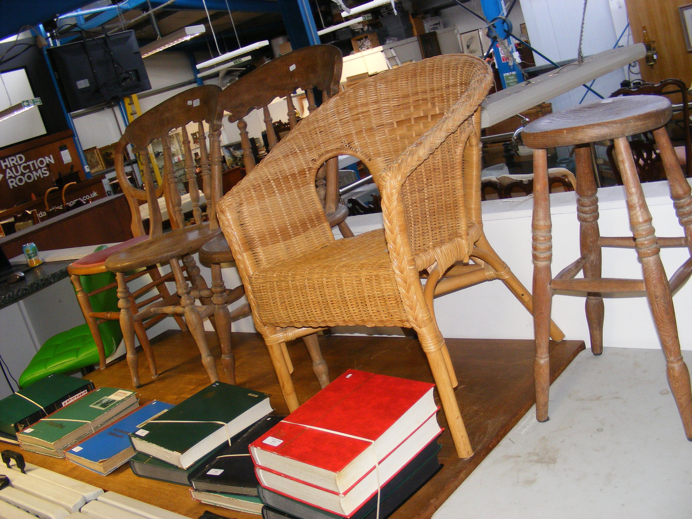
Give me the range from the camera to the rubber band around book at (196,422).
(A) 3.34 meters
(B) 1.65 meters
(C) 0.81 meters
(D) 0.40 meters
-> B
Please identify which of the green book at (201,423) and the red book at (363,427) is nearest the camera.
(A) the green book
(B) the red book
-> B
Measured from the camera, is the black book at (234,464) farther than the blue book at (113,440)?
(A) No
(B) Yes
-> A
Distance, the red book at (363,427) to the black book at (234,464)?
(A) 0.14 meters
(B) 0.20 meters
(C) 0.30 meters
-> C
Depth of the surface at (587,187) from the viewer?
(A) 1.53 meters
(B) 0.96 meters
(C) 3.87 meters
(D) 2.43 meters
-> A
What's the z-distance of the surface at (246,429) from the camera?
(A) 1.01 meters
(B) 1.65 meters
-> B
